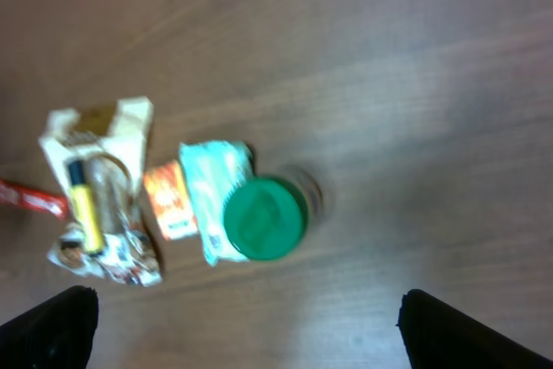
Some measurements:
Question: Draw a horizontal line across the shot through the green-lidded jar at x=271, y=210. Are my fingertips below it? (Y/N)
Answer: Y

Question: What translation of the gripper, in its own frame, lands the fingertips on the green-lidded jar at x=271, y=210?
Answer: 1.5 centimetres to the right; 5.1 centimetres down; 14.7 centimetres forward

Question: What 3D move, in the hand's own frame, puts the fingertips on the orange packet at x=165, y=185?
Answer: 9.2 centimetres to the left; 7.7 centimetres down; 24.8 centimetres forward

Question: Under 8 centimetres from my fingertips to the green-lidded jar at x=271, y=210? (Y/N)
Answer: N

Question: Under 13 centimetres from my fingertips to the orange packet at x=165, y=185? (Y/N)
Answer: N

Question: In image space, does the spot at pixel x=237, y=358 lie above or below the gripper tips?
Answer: below

